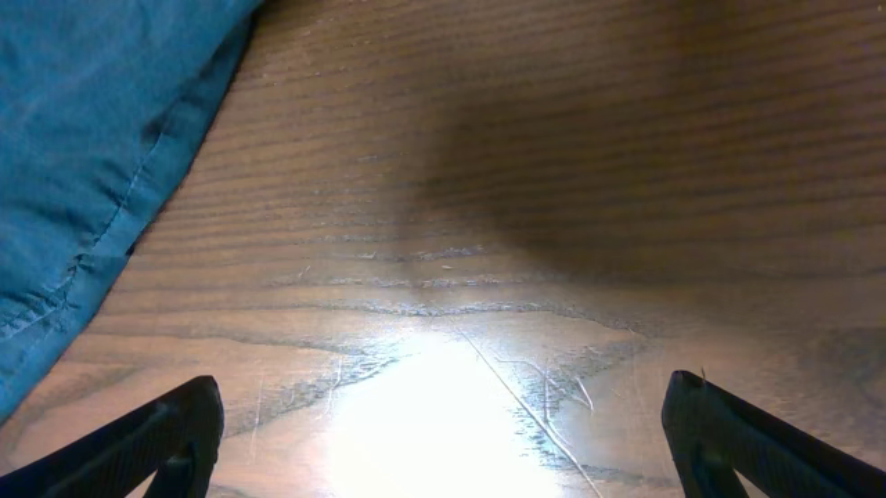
The Euclidean distance from the gripper fingertips to the navy fabric @ column 118, row 67 is 18.2 cm.
